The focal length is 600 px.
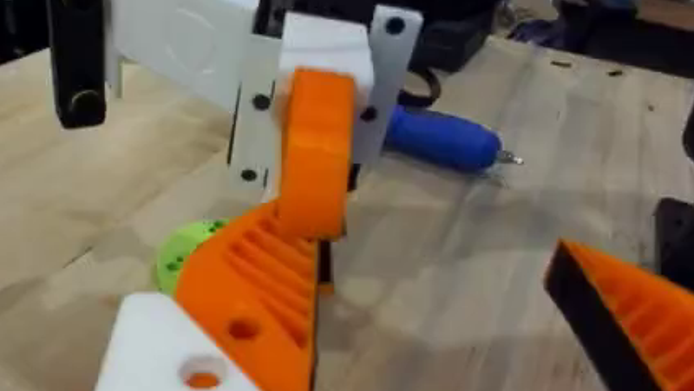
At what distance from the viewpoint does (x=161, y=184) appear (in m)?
0.505

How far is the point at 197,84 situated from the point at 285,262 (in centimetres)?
15.3

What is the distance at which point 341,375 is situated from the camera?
36.0cm

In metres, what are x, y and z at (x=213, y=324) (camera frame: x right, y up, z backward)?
(-0.033, -0.032, -0.144)

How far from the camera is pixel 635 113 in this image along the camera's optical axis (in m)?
0.772

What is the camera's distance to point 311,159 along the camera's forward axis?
174mm

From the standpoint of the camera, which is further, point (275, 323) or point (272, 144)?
point (272, 144)

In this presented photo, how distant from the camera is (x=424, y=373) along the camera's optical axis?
373mm

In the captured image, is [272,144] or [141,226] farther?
[141,226]

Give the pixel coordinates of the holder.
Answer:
(179, 254)

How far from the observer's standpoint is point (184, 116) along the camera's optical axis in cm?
61.6

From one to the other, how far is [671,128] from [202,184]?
0.555 m

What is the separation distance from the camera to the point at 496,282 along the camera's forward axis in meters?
0.459

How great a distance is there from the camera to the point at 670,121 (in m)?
0.760

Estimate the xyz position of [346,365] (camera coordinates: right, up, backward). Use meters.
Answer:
(-0.001, -0.106, -0.367)

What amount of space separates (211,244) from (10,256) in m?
0.309

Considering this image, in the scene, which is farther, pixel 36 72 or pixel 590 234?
pixel 36 72

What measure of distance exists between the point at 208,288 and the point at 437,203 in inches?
15.85
